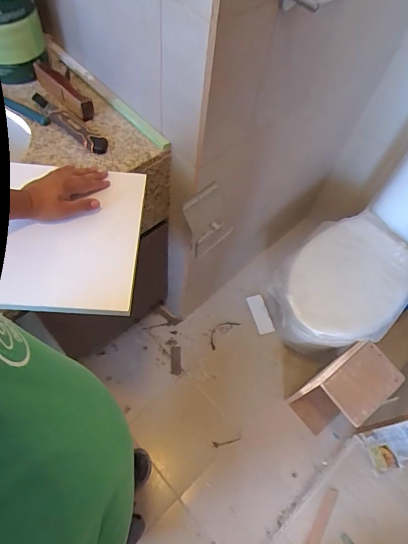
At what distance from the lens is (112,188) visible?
0.722 m

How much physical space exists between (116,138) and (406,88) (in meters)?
1.019

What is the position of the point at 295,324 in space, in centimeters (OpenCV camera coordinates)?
(29.3, 16.8, 116.6)

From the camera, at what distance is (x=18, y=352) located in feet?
1.028

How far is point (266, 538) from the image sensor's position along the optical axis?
3.866 ft

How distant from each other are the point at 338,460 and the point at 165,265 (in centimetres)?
93.2

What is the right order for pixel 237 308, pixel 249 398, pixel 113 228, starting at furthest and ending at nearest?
1. pixel 237 308
2. pixel 249 398
3. pixel 113 228

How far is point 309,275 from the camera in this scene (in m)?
1.209

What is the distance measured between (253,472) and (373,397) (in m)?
0.523

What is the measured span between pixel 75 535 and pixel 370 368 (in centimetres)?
104.7

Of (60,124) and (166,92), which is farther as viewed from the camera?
(60,124)

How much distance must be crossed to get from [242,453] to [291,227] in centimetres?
101.0

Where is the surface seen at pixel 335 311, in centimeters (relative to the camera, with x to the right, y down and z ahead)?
(43.0, 13.1, 119.3)

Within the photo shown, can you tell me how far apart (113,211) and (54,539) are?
0.559m

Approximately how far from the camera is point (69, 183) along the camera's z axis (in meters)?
0.665

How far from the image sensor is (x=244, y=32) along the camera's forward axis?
623 mm

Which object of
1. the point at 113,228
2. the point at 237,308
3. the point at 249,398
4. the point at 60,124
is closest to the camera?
the point at 113,228

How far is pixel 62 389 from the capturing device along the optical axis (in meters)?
0.345

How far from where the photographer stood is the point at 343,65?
0.891 metres

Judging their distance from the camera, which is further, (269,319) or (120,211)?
(269,319)

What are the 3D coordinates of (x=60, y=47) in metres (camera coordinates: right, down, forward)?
(-0.376, -0.587, 0.950)

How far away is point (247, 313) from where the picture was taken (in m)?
1.580

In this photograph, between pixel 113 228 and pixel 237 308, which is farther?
pixel 237 308
